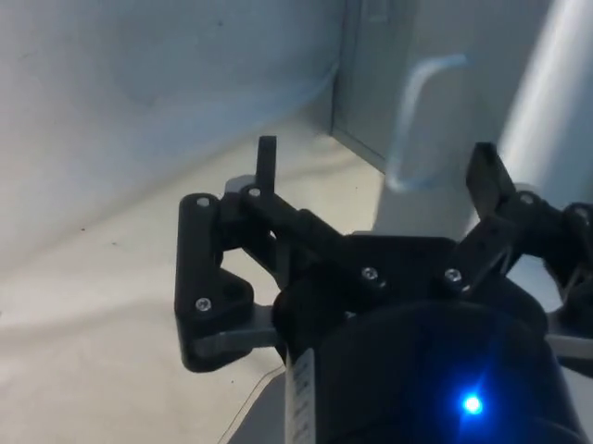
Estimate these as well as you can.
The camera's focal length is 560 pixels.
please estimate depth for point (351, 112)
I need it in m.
Maybe 0.579 metres.
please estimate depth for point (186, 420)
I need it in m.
Maybe 0.753 metres.
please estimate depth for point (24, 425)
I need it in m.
Maybe 0.590 metres.
